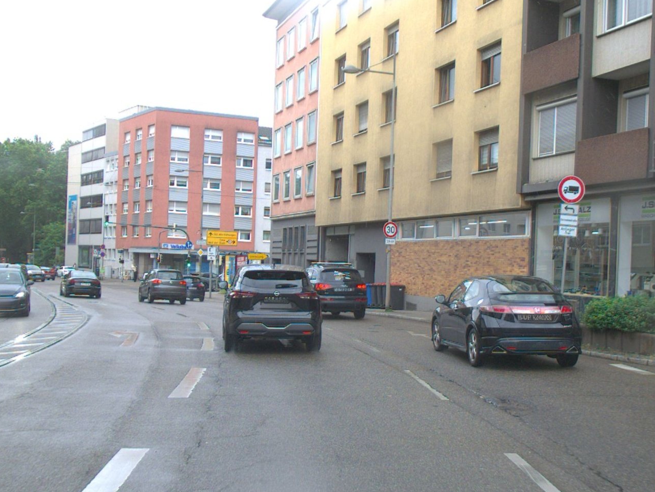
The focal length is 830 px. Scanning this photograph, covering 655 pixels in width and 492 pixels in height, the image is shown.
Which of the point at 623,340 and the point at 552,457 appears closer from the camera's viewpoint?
the point at 552,457

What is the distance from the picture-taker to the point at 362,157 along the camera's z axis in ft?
129

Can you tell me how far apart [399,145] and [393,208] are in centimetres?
257

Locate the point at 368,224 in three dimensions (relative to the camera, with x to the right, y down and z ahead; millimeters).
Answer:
(1939, -994, 39506)

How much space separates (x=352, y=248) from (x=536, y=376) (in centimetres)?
3003

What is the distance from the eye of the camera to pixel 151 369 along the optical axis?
12.7m

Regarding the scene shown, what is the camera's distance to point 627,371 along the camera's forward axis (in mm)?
12728

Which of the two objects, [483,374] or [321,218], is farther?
[321,218]

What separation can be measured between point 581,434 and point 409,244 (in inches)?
1067

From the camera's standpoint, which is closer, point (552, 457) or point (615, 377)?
point (552, 457)

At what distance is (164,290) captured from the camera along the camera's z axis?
39.4 meters

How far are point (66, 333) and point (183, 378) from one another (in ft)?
28.6

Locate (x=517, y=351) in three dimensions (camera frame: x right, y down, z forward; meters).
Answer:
(2.94, 1.55, 12.75)

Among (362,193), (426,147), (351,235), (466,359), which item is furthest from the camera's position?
(351,235)

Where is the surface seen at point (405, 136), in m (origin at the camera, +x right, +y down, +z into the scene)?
(3.25, -4.33, 34.70)

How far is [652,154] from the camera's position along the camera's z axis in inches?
803

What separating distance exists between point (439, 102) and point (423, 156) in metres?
2.09

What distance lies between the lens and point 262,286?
48.2 ft

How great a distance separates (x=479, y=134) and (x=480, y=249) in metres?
3.87

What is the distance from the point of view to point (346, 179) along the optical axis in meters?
41.1

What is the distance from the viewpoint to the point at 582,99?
2321cm

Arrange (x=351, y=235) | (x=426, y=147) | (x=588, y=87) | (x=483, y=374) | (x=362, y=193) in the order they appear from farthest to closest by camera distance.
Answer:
(x=351, y=235), (x=362, y=193), (x=426, y=147), (x=588, y=87), (x=483, y=374)

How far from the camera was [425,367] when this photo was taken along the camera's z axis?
13.2 meters
